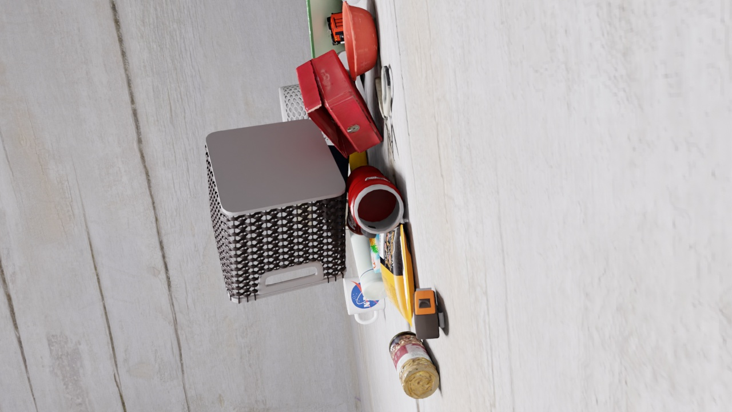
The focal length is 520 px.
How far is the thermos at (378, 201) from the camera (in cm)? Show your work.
Opposite edges: (370, 165), (370, 237)
Actual size parallel to the image plane ≈ 12.3 cm
Apparent size = 237 − 165 = 72 px
Depth = focal length × actual size / apparent size = 520 × 12.3 / 72 = 88.8 cm
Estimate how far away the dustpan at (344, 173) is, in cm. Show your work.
Opposite edges: (327, 138), (345, 231)
Actual size parallel to the image plane ≈ 21.8 cm
Apparent size = √((345 − 327)² + (231 − 138)²) = 95 px
Depth = focal length × actual size / apparent size = 520 × 21.8 / 95 = 119.3 cm
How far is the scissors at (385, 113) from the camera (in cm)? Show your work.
Opposite edges: (383, 65), (390, 162)
Actual size parallel to the image plane ≈ 15.6 cm
Apparent size = √((390 − 383)² + (162 − 65)²) = 97 px
Depth = focal length × actual size / apparent size = 520 × 15.6 / 97 = 83.6 cm
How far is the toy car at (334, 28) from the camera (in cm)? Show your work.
Opposite edges: (334, 12), (336, 45)
Actual size parallel to the image plane ≈ 7.1 cm
Apparent size = √((336 − 334)² + (45 − 12)²) = 33 px
Depth = focal length × actual size / apparent size = 520 × 7.1 / 33 = 111.9 cm
